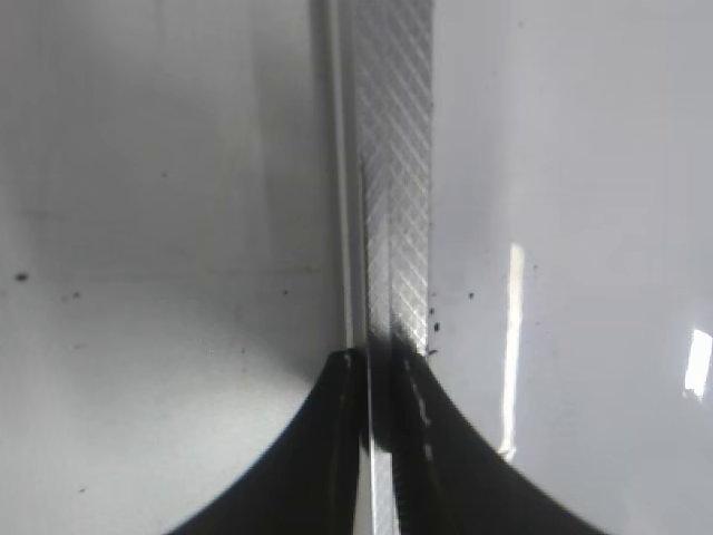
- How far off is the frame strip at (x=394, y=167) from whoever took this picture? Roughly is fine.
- 0.11 m.
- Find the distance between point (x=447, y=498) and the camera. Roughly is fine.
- 0.07 m.
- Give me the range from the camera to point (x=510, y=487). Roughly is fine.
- 0.07 m.
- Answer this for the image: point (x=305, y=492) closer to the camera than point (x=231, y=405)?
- Yes.
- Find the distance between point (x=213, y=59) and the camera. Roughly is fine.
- 0.10 m.
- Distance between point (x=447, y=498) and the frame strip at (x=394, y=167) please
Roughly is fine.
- 0.06 m.
